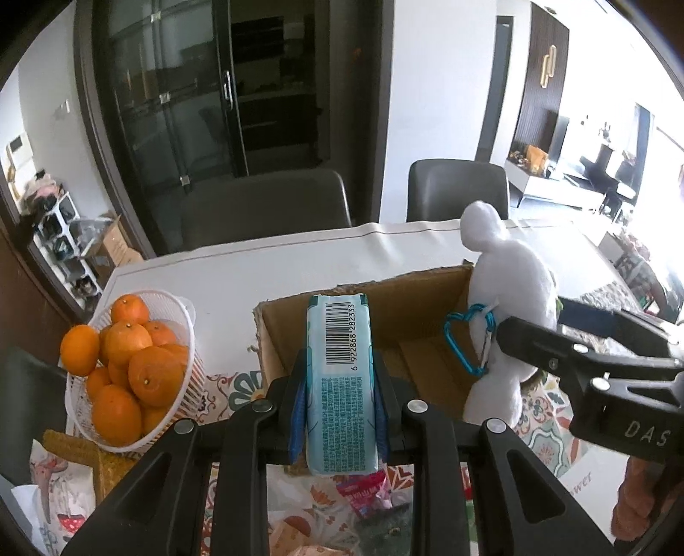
I need to know which is nearer the camera, the point at (529, 377) or the point at (467, 450).
It's the point at (467, 450).
Estimate depth: the point at (405, 310).
0.291m from the camera.
Determine whether the point at (150, 398) or the point at (331, 198) is closer to the camera.
The point at (150, 398), it seems.
What depth does the camera see the point at (305, 315) at?
The camera is 0.250m from the point at (305, 315).
Depth of the point at (383, 316) from the viewer?
Somewhere near 0.286m.
Give the 3D distance separating the point at (383, 316) and the point at (305, 315).
It's about 0.089m.
